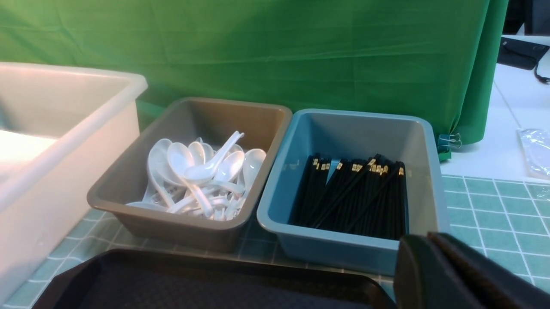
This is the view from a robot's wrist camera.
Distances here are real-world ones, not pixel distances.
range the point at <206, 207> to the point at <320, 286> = 7in
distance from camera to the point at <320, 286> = 19in
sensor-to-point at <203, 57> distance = 26in
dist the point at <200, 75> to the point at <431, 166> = 16in
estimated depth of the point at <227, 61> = 26in
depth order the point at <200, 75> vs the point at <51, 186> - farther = the point at <200, 75>
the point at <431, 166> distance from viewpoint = 21in
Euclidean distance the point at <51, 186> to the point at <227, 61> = 13in
